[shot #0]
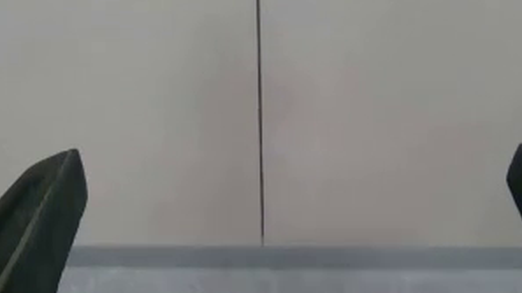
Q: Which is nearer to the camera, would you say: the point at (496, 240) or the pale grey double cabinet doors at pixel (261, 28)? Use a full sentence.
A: Of the two, the point at (496, 240) and the pale grey double cabinet doors at pixel (261, 28), the one nearest the camera is the pale grey double cabinet doors at pixel (261, 28).
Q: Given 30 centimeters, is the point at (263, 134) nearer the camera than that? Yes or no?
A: No
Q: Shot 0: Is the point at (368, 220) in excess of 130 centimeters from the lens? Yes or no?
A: No
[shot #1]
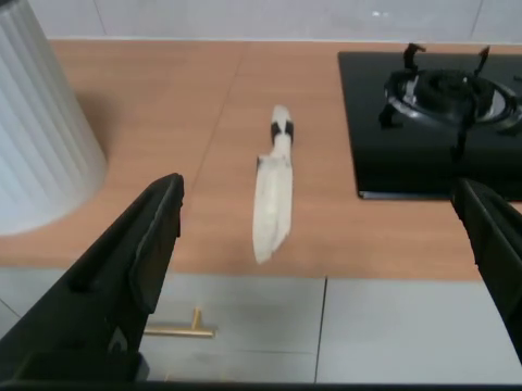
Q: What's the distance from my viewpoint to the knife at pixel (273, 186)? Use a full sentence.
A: The knife at pixel (273, 186) has a depth from the camera of 37.1 centimeters.
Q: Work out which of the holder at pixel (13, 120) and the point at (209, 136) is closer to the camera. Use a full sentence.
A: For the holder at pixel (13, 120) versus the point at (209, 136), closer to the camera is the holder at pixel (13, 120).
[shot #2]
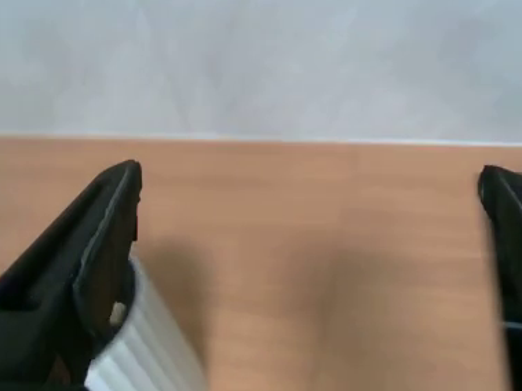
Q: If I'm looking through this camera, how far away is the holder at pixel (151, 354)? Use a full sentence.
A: The camera is separated from the holder at pixel (151, 354) by 37.3 centimeters.
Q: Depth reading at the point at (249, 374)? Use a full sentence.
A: Measured from the camera, the point at (249, 374) is 49.0 centimeters away.
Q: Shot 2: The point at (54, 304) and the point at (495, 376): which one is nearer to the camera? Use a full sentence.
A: In the depth comparison of the point at (54, 304) and the point at (495, 376), the closer one is the point at (54, 304).
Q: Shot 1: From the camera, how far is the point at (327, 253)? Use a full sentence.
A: The distance from the camera to the point at (327, 253) comes out to 33.6 centimeters.
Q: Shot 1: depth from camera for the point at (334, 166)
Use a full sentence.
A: The distance from the camera to the point at (334, 166) is 41.0 centimeters.
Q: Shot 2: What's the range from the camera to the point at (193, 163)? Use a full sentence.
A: The distance from the camera to the point at (193, 163) comes out to 78.9 centimeters.
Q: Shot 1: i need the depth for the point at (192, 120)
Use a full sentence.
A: Looking through the camera, the point at (192, 120) is about 48.8 centimeters away.
